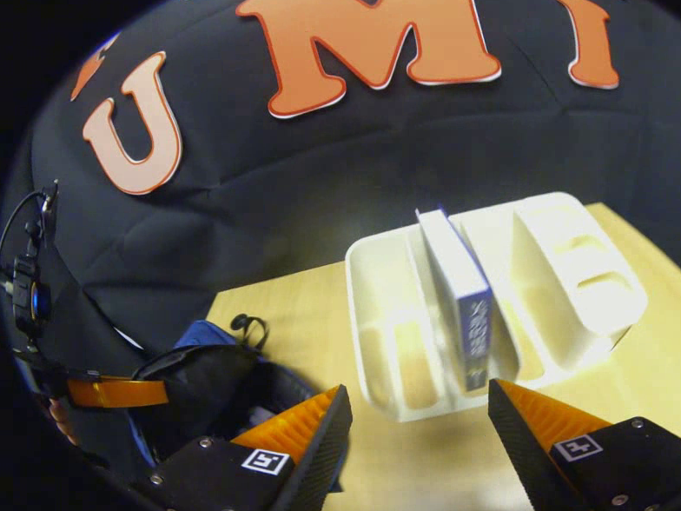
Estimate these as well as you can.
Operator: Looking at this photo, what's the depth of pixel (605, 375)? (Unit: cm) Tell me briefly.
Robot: Estimated at 20.6 centimeters.
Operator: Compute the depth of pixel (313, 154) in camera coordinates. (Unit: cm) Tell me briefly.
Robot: 42.2 centimeters.
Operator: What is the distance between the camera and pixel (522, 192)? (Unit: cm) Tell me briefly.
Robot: 44.4 centimeters.
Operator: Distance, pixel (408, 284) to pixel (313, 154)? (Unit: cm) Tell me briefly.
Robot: Looks like 28.4 centimeters.
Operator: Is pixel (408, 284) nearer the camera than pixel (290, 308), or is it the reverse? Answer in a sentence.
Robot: Pixel (408, 284) is nearer the lens.
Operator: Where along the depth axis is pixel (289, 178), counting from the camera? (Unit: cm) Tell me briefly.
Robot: Estimated at 46.0 centimeters.
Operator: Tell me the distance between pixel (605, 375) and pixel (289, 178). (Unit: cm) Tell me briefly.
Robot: 61.0 centimeters
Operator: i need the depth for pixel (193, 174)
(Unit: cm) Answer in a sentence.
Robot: It's about 43.9 centimeters away.
